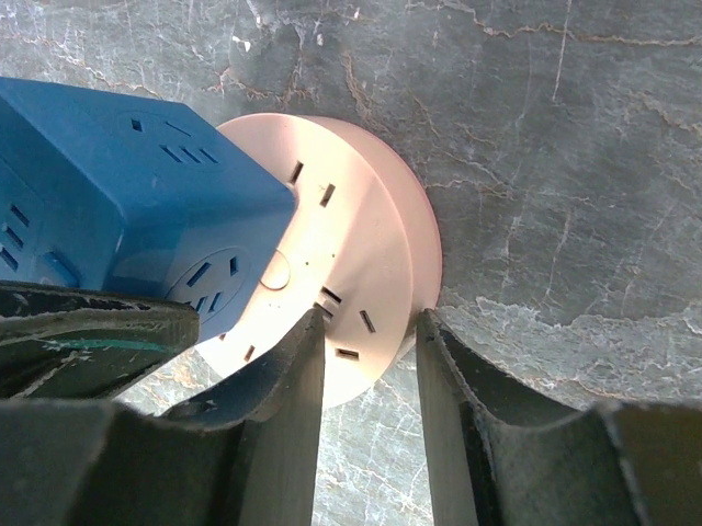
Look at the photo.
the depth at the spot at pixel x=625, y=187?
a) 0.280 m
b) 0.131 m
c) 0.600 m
b)
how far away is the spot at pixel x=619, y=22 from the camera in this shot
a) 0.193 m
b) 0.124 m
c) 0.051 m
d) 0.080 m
b)
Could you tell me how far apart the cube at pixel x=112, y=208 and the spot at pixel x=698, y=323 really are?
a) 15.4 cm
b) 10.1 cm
a)
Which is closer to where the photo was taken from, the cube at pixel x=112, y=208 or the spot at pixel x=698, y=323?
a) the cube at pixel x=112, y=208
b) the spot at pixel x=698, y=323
a)
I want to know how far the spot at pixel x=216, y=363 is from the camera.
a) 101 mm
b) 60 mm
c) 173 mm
c)
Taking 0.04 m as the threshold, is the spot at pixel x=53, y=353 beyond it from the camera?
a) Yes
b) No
a)
